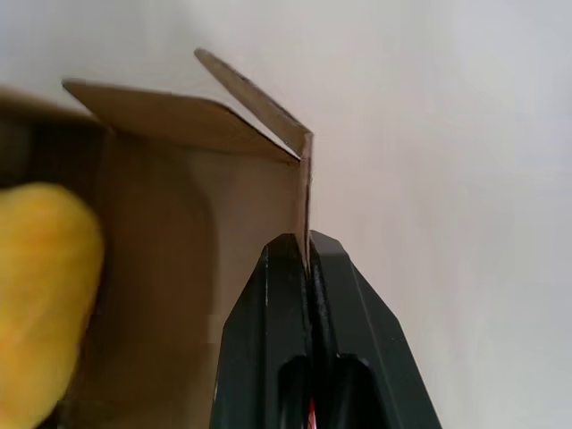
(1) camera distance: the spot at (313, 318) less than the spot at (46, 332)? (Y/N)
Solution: Y
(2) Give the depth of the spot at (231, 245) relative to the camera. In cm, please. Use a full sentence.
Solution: The camera is separated from the spot at (231, 245) by 12.2 centimetres.
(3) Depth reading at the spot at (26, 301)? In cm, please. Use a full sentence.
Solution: The picture puts the spot at (26, 301) at a depth of 10.7 centimetres.
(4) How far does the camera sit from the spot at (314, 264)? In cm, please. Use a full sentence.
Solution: The spot at (314, 264) appears at a camera distance of 7.3 centimetres.
